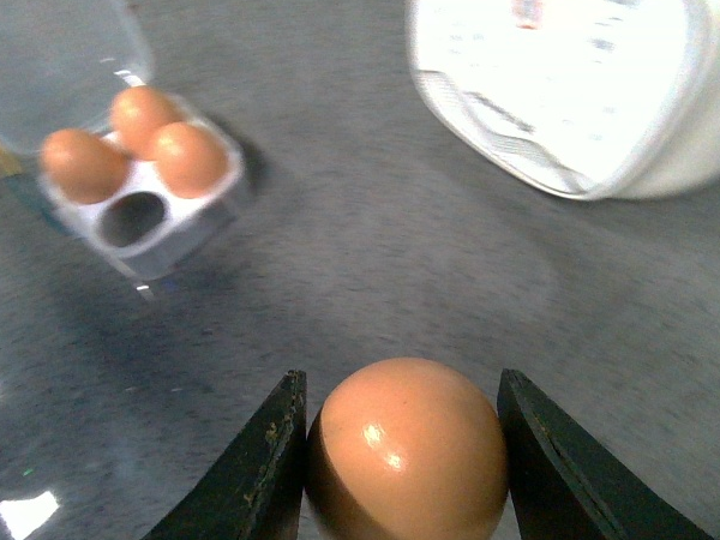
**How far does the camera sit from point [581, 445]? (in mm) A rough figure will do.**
76

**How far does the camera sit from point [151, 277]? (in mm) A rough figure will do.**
289

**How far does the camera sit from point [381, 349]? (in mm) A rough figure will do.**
261

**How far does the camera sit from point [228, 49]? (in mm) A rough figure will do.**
407

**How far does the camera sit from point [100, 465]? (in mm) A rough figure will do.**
240

